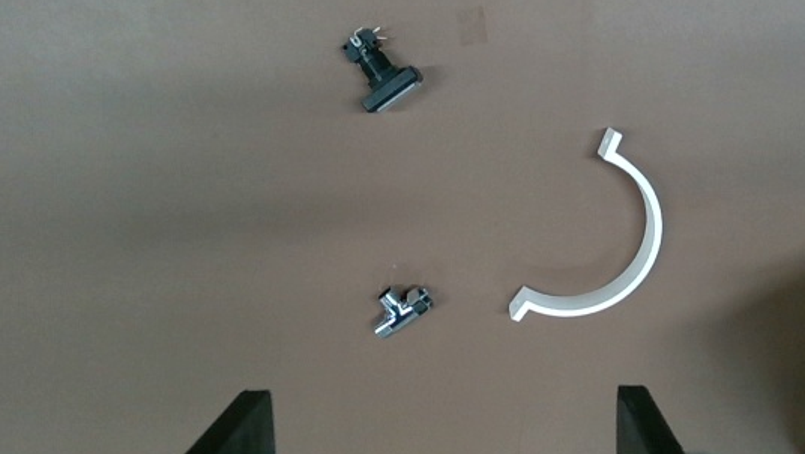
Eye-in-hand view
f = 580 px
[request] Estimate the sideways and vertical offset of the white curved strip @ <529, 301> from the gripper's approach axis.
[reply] right 2.0 inches, down 3.2 inches
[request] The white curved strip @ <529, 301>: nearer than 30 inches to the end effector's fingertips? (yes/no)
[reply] yes
